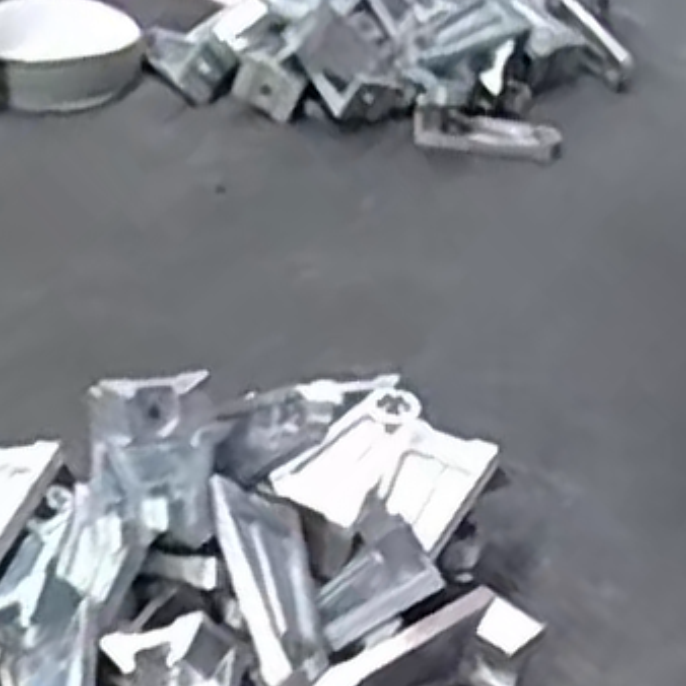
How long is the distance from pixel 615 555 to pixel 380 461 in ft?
0.384

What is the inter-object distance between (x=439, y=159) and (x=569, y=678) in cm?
47.0

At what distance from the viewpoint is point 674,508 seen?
0.655 m

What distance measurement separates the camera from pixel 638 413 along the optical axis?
0.716 m

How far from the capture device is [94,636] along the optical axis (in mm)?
521

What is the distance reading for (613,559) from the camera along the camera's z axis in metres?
0.621

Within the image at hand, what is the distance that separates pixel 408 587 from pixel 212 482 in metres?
0.086

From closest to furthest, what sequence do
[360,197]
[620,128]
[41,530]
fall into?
[41,530], [360,197], [620,128]

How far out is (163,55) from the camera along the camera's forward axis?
1033mm

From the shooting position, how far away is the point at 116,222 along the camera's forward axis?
0.854 meters

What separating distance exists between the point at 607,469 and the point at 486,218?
0.826 feet

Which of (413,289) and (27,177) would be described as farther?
(27,177)

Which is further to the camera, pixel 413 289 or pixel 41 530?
pixel 413 289

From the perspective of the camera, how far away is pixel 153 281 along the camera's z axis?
0.801m

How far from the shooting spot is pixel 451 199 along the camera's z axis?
2.963ft

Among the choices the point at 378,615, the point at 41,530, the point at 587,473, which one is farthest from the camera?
the point at 587,473

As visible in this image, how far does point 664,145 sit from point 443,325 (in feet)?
0.931

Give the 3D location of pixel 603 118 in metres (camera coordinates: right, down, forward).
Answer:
(0.184, -0.157, 1.009)

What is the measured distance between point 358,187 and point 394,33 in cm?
15.8

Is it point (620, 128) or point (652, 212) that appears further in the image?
point (620, 128)

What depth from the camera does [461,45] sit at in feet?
3.225

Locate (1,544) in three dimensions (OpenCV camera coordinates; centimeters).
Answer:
(-14.4, 8.5, 59.0)

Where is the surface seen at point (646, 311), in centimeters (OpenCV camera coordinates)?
(17.1, -1.7, 79.8)
